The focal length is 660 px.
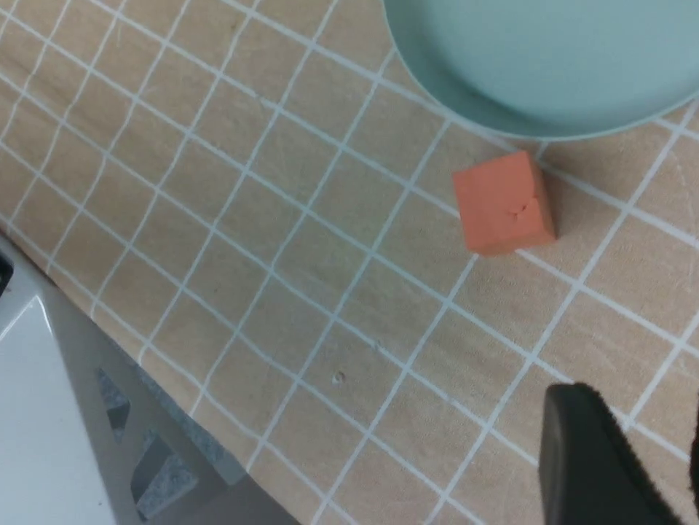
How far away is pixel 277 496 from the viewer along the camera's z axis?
350mm

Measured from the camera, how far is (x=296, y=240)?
14.25 inches

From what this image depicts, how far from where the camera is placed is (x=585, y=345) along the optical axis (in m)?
0.289

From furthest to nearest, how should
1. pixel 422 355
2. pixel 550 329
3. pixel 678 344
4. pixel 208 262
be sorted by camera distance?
pixel 208 262
pixel 422 355
pixel 550 329
pixel 678 344

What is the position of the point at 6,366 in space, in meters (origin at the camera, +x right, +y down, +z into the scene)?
(-0.236, 0.072, 0.467)

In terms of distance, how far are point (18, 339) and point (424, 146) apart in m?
0.310

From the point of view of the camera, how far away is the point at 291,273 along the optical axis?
36.1 centimetres

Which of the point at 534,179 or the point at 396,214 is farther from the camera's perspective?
the point at 396,214

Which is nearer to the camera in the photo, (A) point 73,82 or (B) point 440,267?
(B) point 440,267

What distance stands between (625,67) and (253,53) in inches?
8.11

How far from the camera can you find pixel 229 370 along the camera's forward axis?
14.66 inches

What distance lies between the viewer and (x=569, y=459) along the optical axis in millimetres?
88

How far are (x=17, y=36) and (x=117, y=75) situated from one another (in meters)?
0.105

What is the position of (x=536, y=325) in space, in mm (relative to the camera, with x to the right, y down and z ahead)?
(86, 29, 300)

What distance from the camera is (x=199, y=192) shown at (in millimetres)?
396

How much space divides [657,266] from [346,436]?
170 mm

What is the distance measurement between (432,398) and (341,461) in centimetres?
5.9

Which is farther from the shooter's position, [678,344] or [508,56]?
[508,56]

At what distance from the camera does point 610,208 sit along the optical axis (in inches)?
11.46

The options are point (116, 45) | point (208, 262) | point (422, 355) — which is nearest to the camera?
point (422, 355)

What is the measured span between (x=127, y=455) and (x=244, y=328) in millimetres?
203

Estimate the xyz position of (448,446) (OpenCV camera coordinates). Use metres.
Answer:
(0.047, 0.088, 0.312)

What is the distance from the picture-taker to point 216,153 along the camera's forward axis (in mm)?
393
